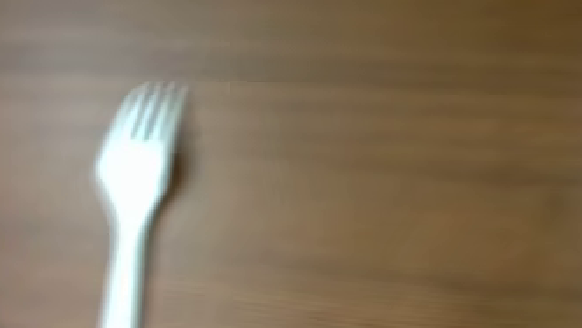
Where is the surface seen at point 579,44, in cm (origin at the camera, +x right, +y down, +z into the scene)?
(13.9, -5.8, 26.0)

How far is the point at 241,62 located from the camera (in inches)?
11.13

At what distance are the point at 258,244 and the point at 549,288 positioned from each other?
140 millimetres

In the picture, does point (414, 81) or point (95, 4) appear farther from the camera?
point (95, 4)

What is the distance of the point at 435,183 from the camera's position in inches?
10.42

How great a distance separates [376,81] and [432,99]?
2.8 centimetres

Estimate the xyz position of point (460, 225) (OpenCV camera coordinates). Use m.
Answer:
(0.080, 0.029, 0.261)

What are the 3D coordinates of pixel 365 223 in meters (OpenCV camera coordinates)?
(0.036, 0.028, 0.268)

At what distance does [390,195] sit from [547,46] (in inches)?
4.14

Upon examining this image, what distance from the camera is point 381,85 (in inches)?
10.72

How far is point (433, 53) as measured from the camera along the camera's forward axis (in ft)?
0.89

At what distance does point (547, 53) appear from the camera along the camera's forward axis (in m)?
0.26

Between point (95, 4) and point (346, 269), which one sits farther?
point (95, 4)

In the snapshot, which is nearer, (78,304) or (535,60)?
(535,60)

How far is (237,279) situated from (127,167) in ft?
0.24

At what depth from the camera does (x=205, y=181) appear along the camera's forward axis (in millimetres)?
280

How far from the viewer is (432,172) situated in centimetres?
26.5

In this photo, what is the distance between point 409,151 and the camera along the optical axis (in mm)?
268

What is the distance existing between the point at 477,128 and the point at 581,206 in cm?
6.2

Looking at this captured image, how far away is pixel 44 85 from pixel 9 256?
0.275 ft

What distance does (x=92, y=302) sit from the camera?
0.28m
